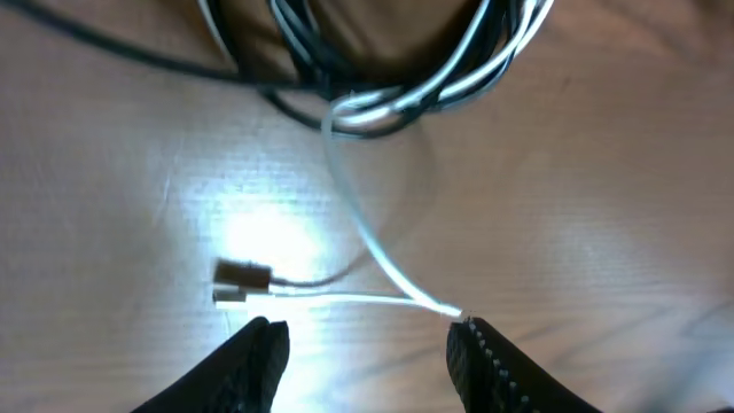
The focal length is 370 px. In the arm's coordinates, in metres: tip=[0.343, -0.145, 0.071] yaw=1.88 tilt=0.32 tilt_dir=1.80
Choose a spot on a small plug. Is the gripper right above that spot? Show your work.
Small plug: pixel (240, 281)
Going straight down, the gripper lands at: (310, 201)
Error right in the image ≈ -0.035 m
Error up in the image ≈ -0.038 m
Image right, in the arm's axes = (cos(yaw), sin(yaw)) = (cos(1.88), sin(1.88)) = (-0.304, 0.953)
Image up, in the arm's axes = (-sin(yaw), cos(yaw)) = (-0.953, -0.304)
Move = error right · image right + error up · image up = -0.035 · (-0.304, 0.953) + (-0.038) · (-0.953, -0.304) = (0.047, -0.022) m
New position = tip + move = (0.343, -0.145) + (0.047, -0.022) = (0.390, -0.167) m
Distance to move = √(0.047² + (-0.022)²) = 0.052 m
Lined up (within 0.02 m)? 0.052 ≥ 0.02, so no
